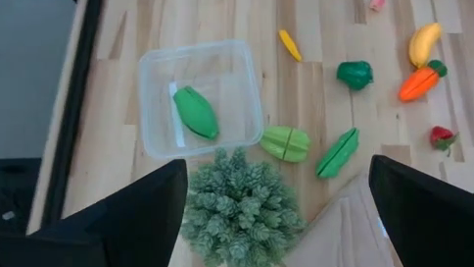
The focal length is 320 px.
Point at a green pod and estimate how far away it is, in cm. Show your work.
Location: (196, 111)
Edge pixels: (176, 92), (218, 134)
Size in the image = √((218 - 176)² + (134 - 92)²) = 59 px
Actual size ≈ 9.1 cm
Distance = focal length · actual size / size in the image = 320 · 9.1 / 59 = 49.4 cm
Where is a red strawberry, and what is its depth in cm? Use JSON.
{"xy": [442, 135], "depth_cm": 49.1}
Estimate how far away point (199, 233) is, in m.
0.355
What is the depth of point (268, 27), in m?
0.578
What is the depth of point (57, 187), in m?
0.467
